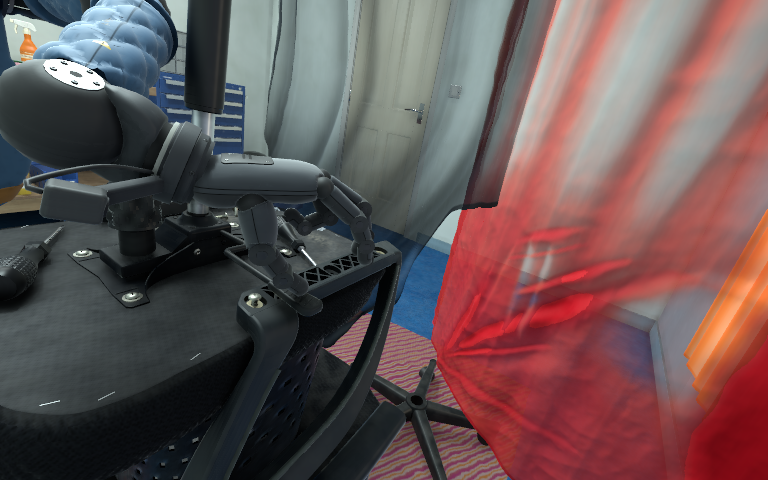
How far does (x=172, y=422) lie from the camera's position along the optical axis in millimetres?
271

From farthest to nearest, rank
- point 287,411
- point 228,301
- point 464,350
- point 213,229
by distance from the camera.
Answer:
1. point 464,350
2. point 287,411
3. point 213,229
4. point 228,301

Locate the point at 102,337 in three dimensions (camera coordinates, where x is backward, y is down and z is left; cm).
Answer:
(-30.6, 8.5, 24.5)

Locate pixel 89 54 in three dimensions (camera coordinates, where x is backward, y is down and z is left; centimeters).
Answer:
(-25.0, -13.2, 21.0)

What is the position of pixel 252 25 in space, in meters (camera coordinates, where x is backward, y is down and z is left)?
(-3.222, -1.969, 1.207)

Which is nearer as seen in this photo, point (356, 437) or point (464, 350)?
point (356, 437)

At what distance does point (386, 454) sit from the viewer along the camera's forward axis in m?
1.102

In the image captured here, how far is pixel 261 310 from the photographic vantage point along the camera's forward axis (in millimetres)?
344

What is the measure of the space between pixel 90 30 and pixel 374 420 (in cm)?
57.0

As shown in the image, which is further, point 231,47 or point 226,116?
point 231,47

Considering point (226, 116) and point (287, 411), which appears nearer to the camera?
point (287, 411)

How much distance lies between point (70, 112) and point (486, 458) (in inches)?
52.57

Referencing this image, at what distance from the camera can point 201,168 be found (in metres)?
0.262

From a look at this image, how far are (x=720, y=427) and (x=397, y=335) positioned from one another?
1188mm

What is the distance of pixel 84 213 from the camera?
0.616 feet

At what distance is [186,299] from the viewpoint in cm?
37.7

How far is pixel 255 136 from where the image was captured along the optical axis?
363.3cm

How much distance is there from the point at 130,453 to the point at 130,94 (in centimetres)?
25.3

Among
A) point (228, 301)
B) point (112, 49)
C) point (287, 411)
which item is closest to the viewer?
point (112, 49)

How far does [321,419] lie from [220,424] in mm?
169

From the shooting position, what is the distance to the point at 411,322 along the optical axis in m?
1.819

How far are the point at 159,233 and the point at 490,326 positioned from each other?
0.818m

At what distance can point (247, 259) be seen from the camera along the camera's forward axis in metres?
0.486
